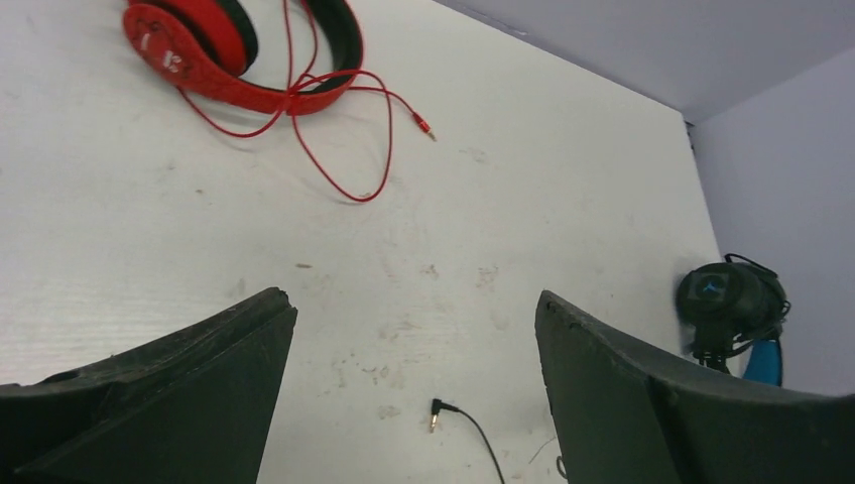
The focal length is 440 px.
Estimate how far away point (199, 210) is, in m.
0.332
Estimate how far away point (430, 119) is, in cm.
48.2
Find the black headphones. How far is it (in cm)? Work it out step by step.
Location: (731, 296)
Opposite edges: (695, 327), (781, 287)
Span in pixels = sqrt((781 - 695)^2 + (327 - 287)^2) = 95 px
Actual span: about 13.2 cm
Distance from the camera = focal length * actual span / span in pixels = 440 * 13.2 / 95 = 61.1 cm
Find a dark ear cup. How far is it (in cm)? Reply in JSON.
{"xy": [244, 29], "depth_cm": 31.4}
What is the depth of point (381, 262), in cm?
40.1
